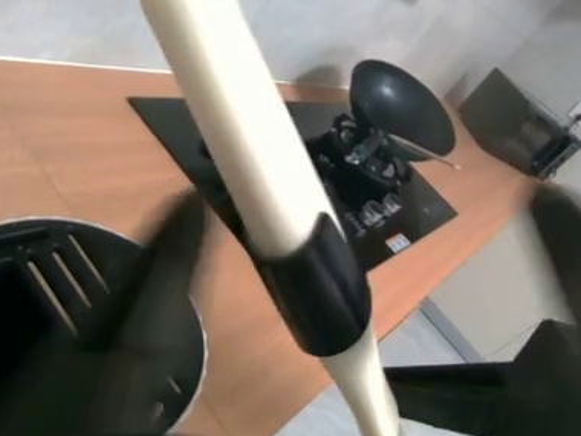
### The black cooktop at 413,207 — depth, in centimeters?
96.1cm

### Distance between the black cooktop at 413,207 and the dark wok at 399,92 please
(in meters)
0.244m

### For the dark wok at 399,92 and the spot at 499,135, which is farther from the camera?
the spot at 499,135

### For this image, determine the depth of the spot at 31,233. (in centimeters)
25.9cm

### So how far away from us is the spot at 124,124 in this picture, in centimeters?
64.0cm

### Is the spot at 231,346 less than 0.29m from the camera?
no

